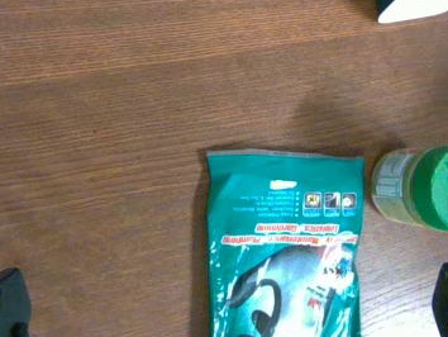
The axial distance from the jaws to the green-lidded jar at <437, 186> is 18.5 centimeters.
The axial distance from the jaws to the packet at <285, 198> is 21.5 centimeters.
Compared with the jaws, the packet at <285, 198> is off to the right.
